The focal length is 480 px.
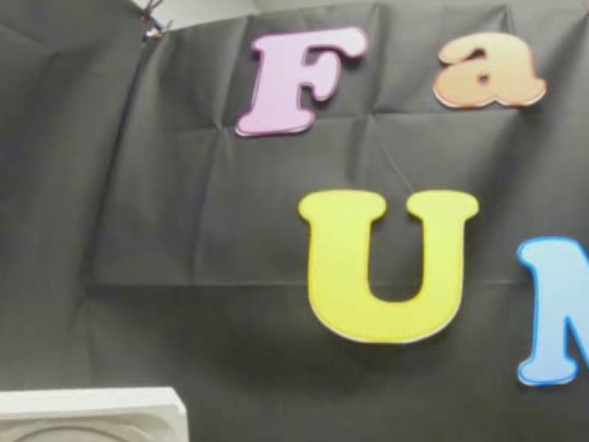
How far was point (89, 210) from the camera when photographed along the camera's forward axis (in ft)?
3.52

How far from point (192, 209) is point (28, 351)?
0.51 metres

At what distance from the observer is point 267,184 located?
1.00 metres

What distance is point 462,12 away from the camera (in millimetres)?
1037

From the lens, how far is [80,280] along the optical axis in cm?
102.6

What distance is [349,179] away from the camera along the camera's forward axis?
961 millimetres

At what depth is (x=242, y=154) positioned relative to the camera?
1.04 m

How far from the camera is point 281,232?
96.0 cm

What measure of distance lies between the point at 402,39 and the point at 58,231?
93.1 centimetres

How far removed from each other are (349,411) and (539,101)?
841 millimetres

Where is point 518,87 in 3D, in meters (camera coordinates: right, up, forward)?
(0.467, 0.354, 0.922)

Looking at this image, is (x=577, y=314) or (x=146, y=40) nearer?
(x=577, y=314)

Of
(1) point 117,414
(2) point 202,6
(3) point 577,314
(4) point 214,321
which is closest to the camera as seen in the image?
(1) point 117,414

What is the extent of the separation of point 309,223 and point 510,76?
57.9 centimetres

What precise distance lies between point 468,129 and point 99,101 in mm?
901

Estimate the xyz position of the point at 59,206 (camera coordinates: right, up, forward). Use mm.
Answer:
(-551, 61, 1002)

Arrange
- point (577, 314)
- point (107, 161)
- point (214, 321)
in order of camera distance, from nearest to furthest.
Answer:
point (577, 314), point (214, 321), point (107, 161)

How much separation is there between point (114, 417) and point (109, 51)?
3.633 feet

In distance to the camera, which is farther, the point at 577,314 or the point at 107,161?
the point at 107,161

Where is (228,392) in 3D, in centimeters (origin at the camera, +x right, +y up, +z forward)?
(-15.0, -38.1, 89.5)

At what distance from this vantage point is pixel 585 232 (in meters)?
0.79

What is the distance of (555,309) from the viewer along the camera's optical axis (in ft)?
2.48

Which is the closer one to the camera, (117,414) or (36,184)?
(117,414)
